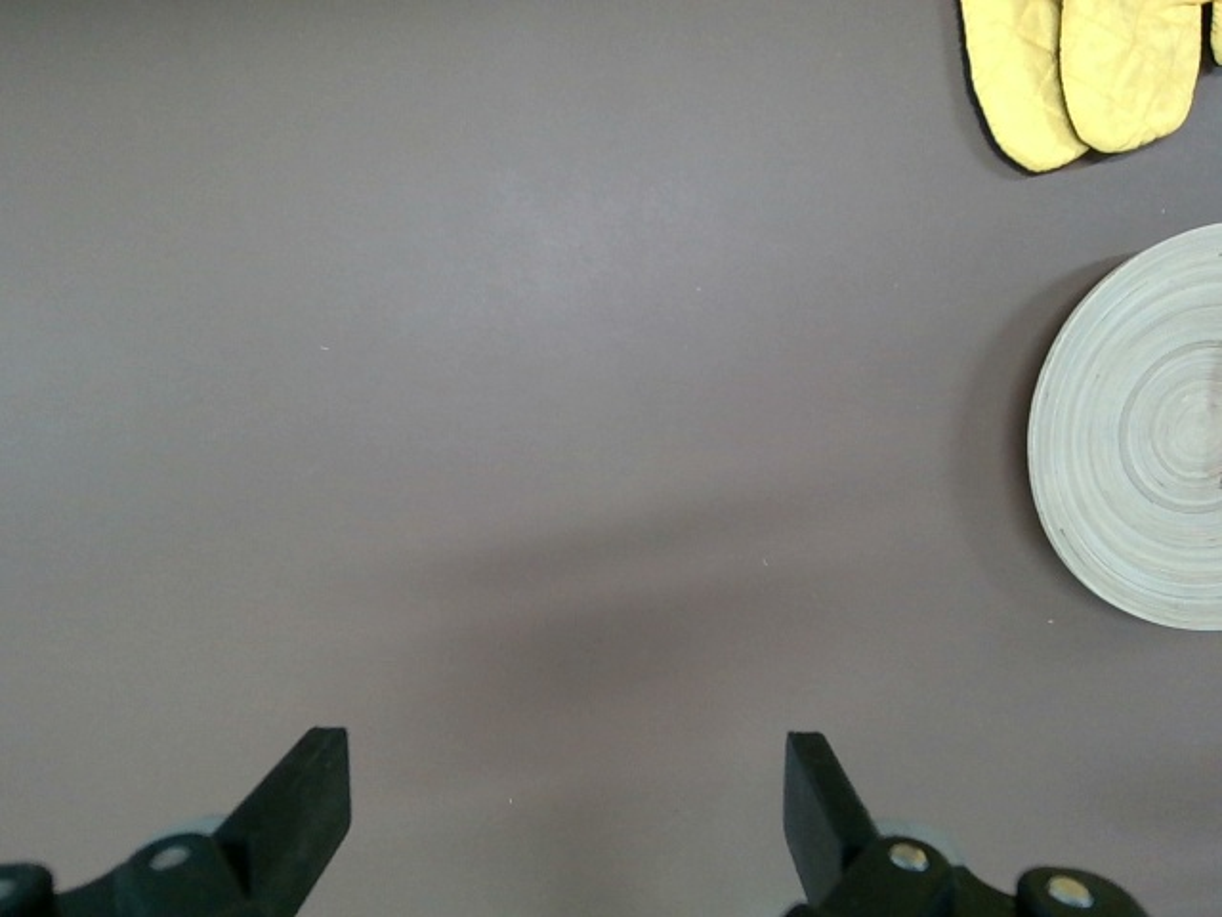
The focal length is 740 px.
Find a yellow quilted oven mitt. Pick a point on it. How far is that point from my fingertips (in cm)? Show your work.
Where the fingertips would meet: pixel (570, 746), depth ≈ 16.4 cm
Yellow quilted oven mitt: pixel (1012, 37), depth ≈ 51.3 cm
Forward = object depth - fingertip depth = 51.3 - 16.4 = 34.9 cm
Right of the fingertips ≈ 28.7 cm
Down from the fingertips ≈ -36.3 cm
Distance = sqrt(forward^2 + right^2 + down^2) = sqrt(34.9^2 + 28.7^2 + (-36.3)^2) = 58.0 cm
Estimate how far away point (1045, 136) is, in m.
0.51
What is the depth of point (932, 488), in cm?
56.5
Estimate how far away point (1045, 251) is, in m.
0.54
